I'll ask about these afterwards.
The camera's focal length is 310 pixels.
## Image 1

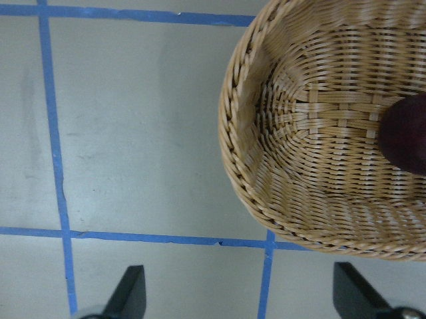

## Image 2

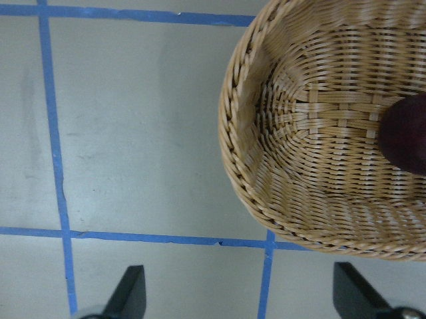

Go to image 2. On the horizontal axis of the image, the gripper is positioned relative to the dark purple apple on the left.
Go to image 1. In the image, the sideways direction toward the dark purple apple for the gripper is right.
